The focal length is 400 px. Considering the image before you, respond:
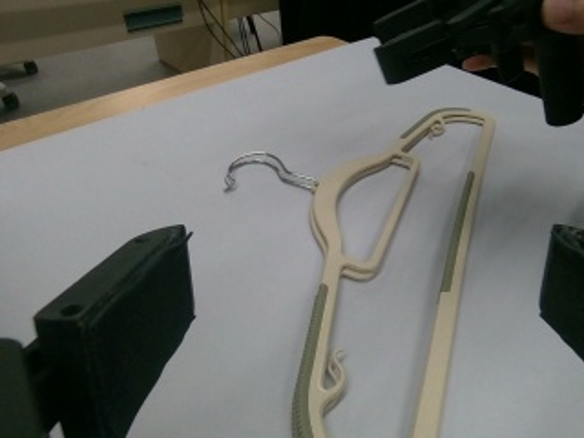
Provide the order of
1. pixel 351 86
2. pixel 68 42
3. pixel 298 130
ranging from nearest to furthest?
1. pixel 298 130
2. pixel 351 86
3. pixel 68 42

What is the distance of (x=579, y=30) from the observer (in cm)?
20.0

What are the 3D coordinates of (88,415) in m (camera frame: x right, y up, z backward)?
(-0.031, -0.031, -0.064)

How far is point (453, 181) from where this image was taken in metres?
0.346

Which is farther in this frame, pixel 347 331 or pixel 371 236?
pixel 371 236

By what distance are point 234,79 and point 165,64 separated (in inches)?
66.44

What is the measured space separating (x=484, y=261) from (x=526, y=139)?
0.680 feet

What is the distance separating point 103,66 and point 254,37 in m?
0.734

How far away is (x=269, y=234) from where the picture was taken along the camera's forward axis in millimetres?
294

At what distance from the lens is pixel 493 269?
10.58 inches

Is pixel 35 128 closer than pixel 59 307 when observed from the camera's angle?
No

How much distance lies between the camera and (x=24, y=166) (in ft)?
1.144

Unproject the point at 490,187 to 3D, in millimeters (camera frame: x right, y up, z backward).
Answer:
(178, 29, -340)

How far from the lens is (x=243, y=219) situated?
0.305 metres

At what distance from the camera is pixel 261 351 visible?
22.4cm

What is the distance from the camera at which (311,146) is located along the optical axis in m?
0.383

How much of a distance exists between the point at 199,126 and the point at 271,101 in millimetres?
92

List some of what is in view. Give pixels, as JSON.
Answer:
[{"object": "hanger", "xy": [331, 227]}]
